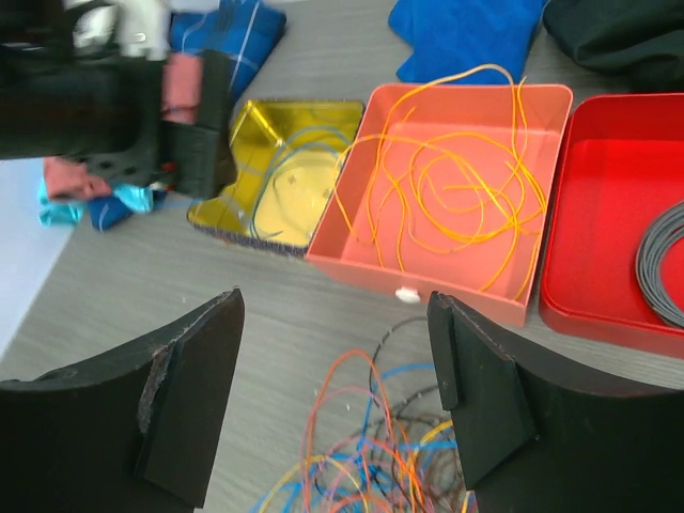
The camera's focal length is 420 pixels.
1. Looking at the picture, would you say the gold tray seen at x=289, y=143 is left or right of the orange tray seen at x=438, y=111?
Left.
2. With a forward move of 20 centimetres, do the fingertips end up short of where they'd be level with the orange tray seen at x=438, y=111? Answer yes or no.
Yes.
